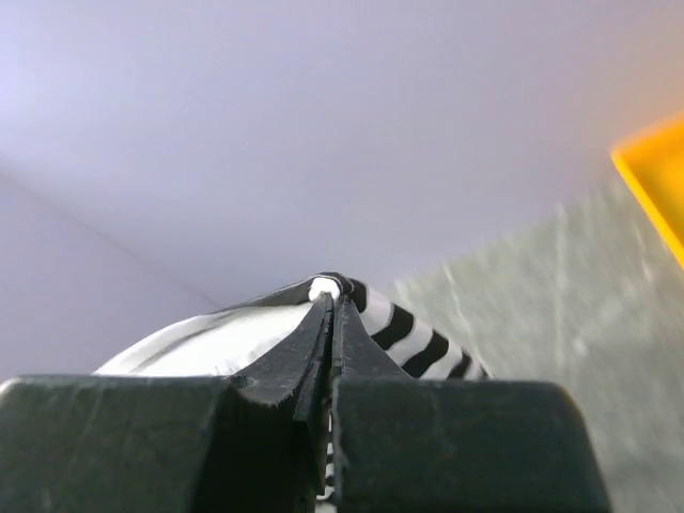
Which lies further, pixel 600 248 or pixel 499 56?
pixel 600 248

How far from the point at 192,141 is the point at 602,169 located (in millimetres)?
697

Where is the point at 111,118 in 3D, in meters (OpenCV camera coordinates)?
(-0.406, -0.232, 0.709)

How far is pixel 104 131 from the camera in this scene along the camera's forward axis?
0.730m

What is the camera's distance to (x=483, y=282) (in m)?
0.750

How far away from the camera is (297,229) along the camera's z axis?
2.831ft

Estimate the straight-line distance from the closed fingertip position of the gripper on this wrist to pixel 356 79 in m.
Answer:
0.550

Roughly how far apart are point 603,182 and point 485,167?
7.80 inches

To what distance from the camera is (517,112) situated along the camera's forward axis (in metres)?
0.638

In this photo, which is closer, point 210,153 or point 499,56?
point 499,56

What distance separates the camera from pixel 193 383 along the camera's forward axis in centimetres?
3.4

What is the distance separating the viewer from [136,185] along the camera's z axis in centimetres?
81.6

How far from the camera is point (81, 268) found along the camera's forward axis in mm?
884

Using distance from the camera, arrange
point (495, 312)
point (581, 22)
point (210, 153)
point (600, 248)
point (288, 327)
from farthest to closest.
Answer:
point (210, 153) > point (495, 312) > point (600, 248) > point (581, 22) > point (288, 327)

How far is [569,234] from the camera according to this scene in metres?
0.688

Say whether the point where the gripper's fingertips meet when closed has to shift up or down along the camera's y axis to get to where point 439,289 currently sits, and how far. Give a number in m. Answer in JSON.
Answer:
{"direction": "down", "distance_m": 0.048}

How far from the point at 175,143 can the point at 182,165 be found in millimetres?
45

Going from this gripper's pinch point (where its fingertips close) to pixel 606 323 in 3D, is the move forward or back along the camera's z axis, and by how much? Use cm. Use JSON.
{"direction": "forward", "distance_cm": 41.9}

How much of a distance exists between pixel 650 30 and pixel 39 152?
3.293 feet

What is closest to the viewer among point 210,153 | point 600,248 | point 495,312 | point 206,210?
point 600,248

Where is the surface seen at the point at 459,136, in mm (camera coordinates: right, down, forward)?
(175, -190, 675)

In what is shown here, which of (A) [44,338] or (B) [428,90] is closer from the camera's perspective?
(B) [428,90]

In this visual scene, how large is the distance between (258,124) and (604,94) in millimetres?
530

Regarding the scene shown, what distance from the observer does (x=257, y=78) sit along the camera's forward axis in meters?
0.636

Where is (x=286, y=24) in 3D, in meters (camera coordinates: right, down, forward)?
(-0.088, -0.318, 0.576)

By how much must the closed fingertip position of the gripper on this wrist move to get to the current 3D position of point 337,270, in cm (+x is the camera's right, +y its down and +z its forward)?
(-2.4, 1.8, 79.4)

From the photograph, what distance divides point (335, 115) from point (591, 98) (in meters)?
0.383
